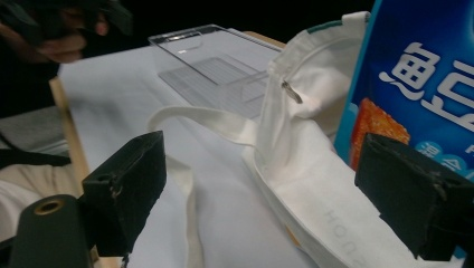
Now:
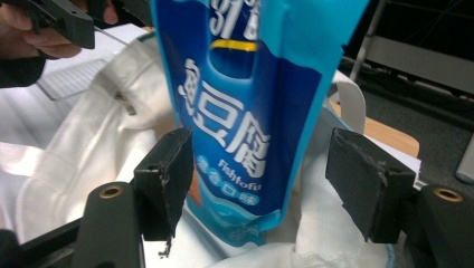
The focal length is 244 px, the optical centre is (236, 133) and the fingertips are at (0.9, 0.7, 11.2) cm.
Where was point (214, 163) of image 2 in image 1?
[454, 149]
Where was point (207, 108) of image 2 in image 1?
[454, 90]
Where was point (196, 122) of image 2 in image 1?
[428, 106]
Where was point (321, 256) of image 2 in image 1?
out of view
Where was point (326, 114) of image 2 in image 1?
out of view
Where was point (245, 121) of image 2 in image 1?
out of view
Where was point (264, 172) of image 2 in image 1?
out of view
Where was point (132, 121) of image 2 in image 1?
[301, 109]
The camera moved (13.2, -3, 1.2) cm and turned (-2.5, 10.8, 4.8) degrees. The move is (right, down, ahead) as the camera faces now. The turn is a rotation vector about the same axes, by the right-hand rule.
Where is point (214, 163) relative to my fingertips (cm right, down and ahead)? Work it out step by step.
Match in image 1: (454, 149)
Lens distortion: small
With the camera's turn undone = (454, 149) rotated by (2.5, -10.8, -4.8) degrees = (383, 123)
Shift in x = 383 − 214 = 169 px
Pixels from centre = 383 − 236 = 147 px
Depth = (focal length × move right − pixels from centre × move ahead) ÷ shift = (244 × 13.2 − 147 × 1.2) ÷ 169 = (3220.8 − 176.4) ÷ 169 = 3044.4 ÷ 169 = 18.0 cm
Right of the camera = (x − centre x) × depth ÷ focal length = (214 − 236) × 18.0 ÷ 244 = -1.6 cm
Down from the camera = (y − centre y) × depth ÷ focal length = (163 − 133) × 18.0 ÷ 244 = 2.2 cm
From the fingertips = (right, down, depth) − fingertips = (-1.6, 2.2, 18.0) − (0.9, 0.7, 11.2) = (-2.5, 1.5, 6.8) cm
Between the fingers? no
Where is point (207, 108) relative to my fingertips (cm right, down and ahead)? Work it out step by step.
Match in image 1: (454, 90)
Lens distortion: small
With the camera's turn undone = (454, 90) rotated by (2.5, -10.8, -4.8) degrees = (380, 71)
Shift in x = 380 − 207 = 173 px
Pixels from centre = 380 − 236 = 144 px
Depth = (focal length × move right − pixels from centre × move ahead) ÷ shift = (244 × 13.2 − 144 × 1.2) ÷ 173 = (3220.8 − 172.8) ÷ 173 = 3048 ÷ 173 = 17.6 cm
Right of the camera = (x − centre x) × depth ÷ focal length = (207 − 236) × 17.6 ÷ 244 = -2.1 cm
Down from the camera = (y − centre y) × depth ÷ focal length = (108 − 133) × 17.6 ÷ 244 = -1.8 cm
From the fingertips = (right, down, depth) − fingertips = (-2.1, -1.8, 17.6) − (0.9, 0.7, 11.2) = (-3.0, -2.5, 6.4) cm
Between the fingers? no
